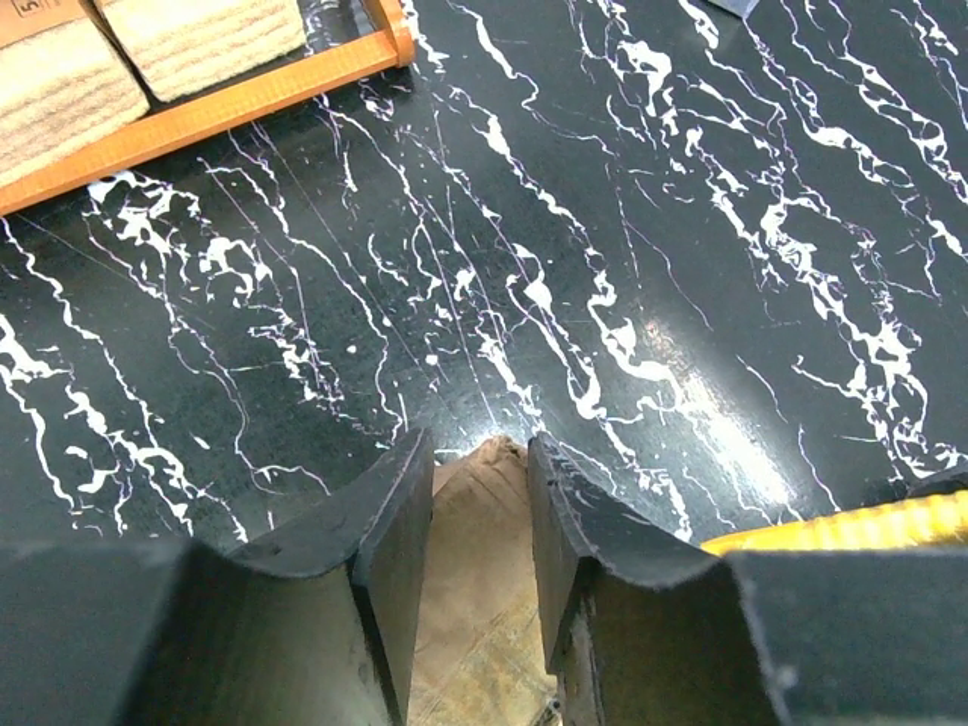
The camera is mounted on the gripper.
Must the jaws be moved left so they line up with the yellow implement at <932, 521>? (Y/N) N
